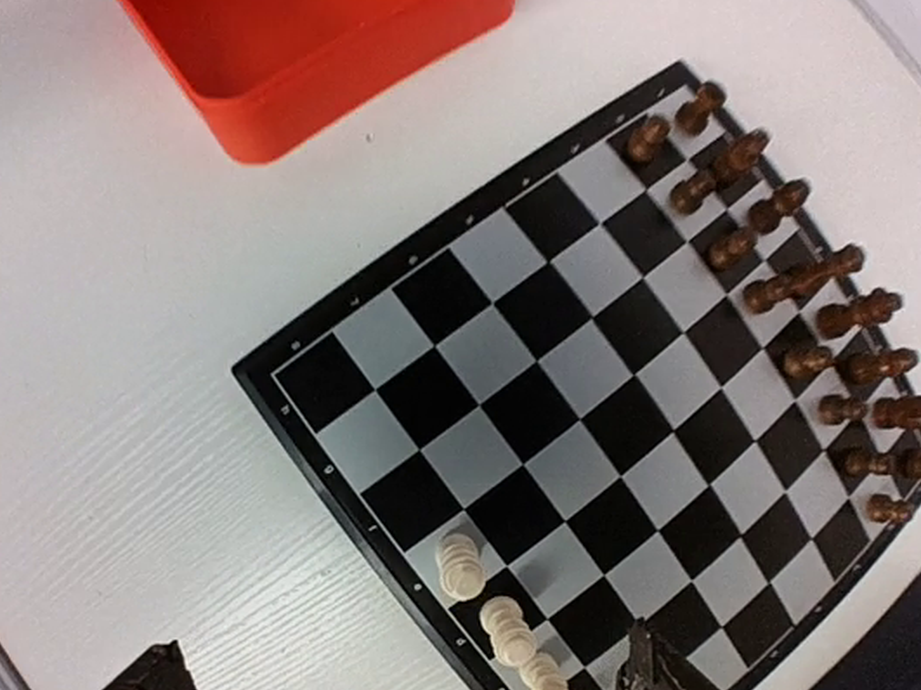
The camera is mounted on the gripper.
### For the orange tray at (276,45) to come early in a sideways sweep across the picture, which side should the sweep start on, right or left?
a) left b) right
a

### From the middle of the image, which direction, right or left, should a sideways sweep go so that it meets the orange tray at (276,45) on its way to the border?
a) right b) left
b

